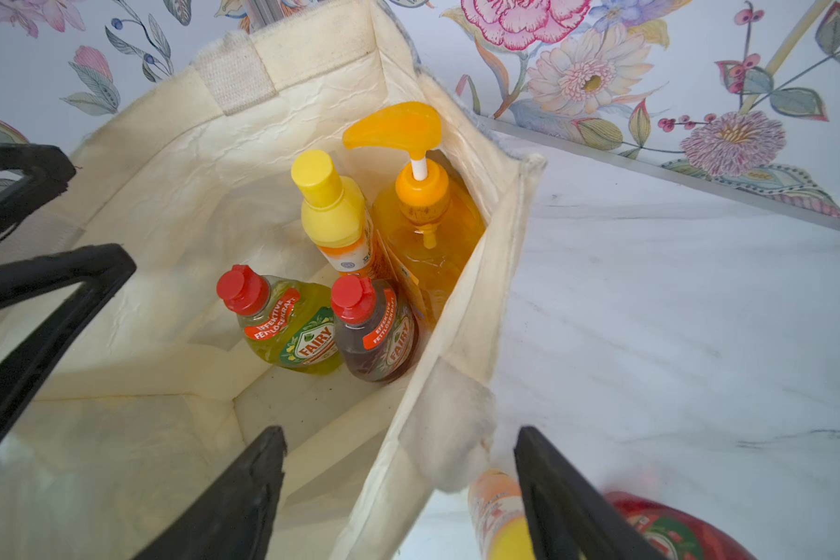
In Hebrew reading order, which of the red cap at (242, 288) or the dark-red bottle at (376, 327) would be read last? the red cap
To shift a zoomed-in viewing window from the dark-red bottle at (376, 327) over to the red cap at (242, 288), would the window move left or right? left
